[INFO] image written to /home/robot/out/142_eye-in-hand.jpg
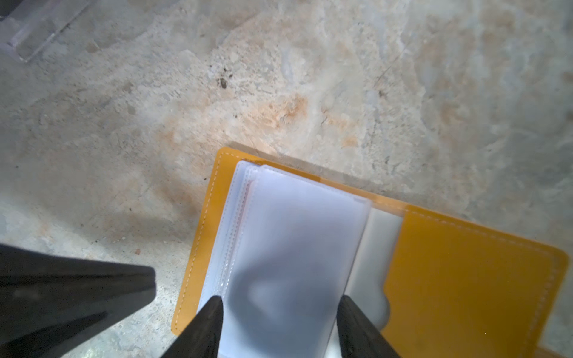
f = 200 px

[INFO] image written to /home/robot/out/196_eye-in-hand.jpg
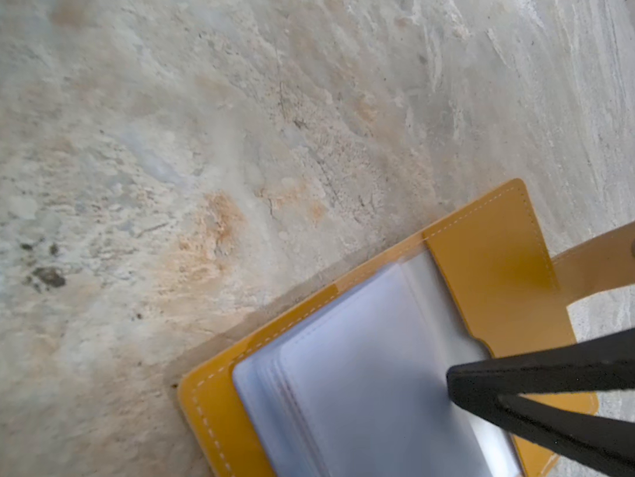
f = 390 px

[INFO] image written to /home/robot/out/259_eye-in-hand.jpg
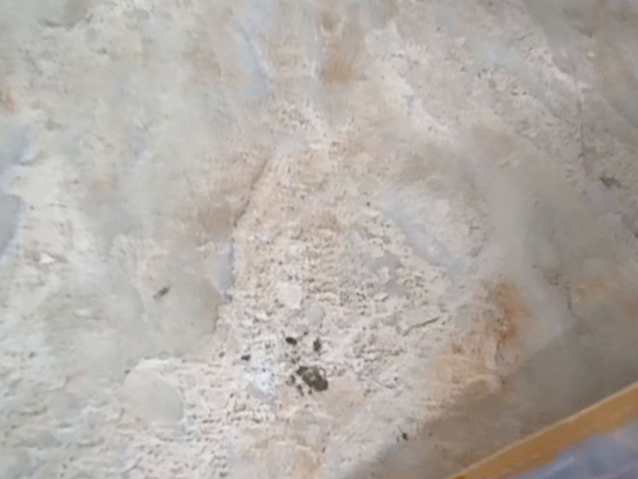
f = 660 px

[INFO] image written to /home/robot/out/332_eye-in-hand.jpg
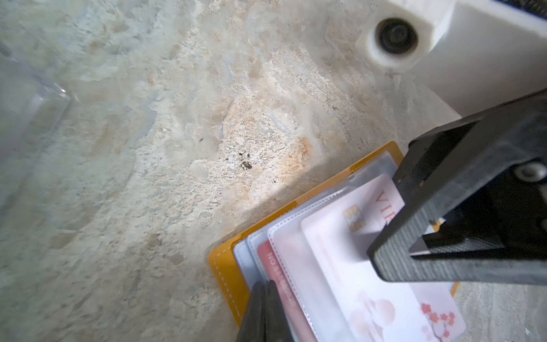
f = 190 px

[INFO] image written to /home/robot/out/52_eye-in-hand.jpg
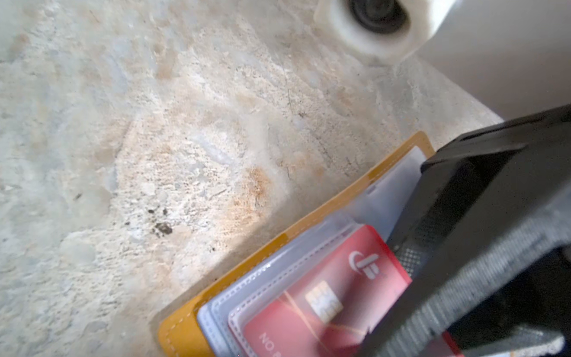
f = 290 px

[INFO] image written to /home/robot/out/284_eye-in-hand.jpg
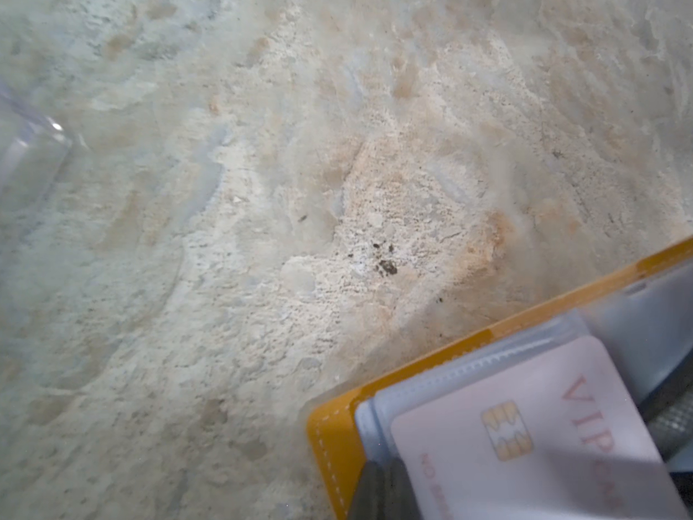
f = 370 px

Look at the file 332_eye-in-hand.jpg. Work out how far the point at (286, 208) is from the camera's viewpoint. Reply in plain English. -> Maybe 0.116 m.
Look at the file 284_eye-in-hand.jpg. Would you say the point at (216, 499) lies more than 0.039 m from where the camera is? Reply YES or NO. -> YES
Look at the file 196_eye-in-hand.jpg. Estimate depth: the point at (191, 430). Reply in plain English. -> 0.089 m or so.
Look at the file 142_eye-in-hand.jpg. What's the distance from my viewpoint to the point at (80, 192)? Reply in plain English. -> 0.129 m.
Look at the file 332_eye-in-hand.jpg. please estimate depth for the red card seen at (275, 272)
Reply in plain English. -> 0.094 m, roughly.
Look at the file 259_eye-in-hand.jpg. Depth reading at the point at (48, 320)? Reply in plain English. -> Its depth is about 0.105 m.
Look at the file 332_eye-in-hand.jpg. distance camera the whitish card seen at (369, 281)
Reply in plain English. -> The depth is 0.089 m.
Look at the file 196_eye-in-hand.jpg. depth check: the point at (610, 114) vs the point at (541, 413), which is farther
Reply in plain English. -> That would be the point at (610, 114).
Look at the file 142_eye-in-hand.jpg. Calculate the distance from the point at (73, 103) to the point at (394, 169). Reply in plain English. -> Looks like 0.199 m.
